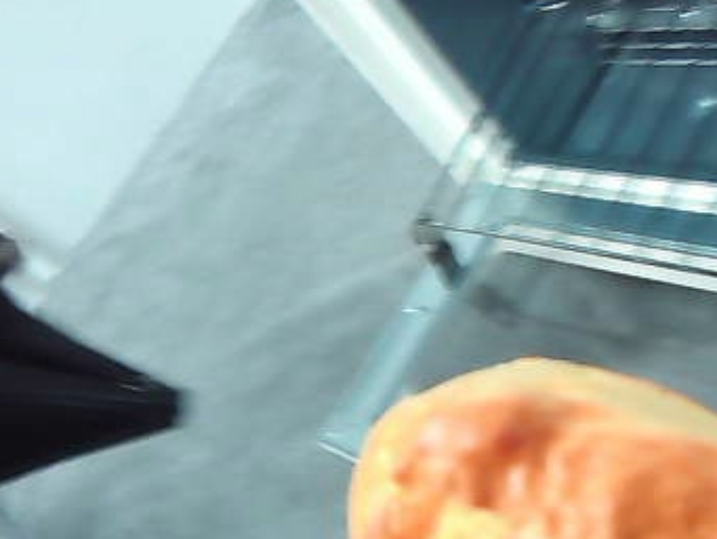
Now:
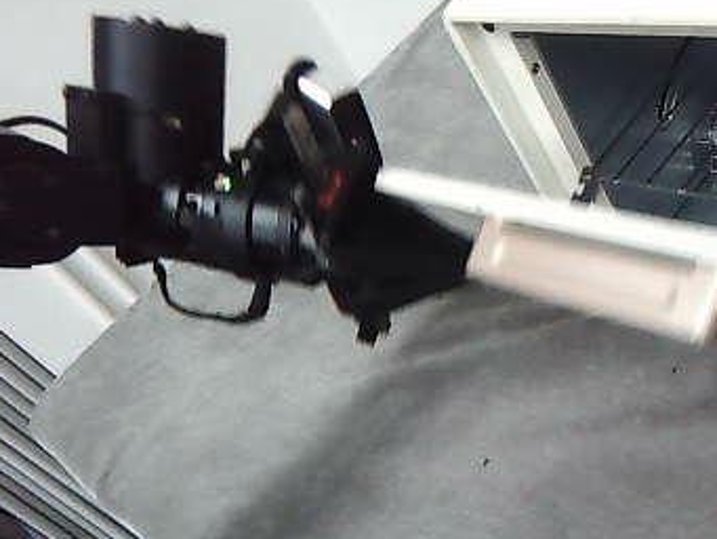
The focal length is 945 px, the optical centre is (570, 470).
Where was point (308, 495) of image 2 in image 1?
[225, 496]
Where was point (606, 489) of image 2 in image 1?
hidden
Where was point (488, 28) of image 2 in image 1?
out of view
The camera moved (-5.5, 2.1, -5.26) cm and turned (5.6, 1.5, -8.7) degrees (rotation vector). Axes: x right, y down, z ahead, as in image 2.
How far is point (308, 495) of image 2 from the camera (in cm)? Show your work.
Match in image 1: (225, 496)
Lens distortion: small
With the camera's turn undone = (225, 496) rotated by (-5.6, -1.5, 8.7) degrees = (188, 534)
Parallax in x = 188 - 308 = -120 px
Pixels from centre = 188 - 570 = -382 px
Depth = (focal length * move right - pixels from centre * move ahead) / parallax = (945 * (-5.5) - (-382) * (-5.26)) / (-120) = (-5197.5 - 2009.32) / (-120) = -7206.82 / (-120) = 60.1 cm
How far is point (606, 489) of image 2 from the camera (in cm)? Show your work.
Match in image 1: hidden, so can't triangulate
Depth ~ 51.0 cm
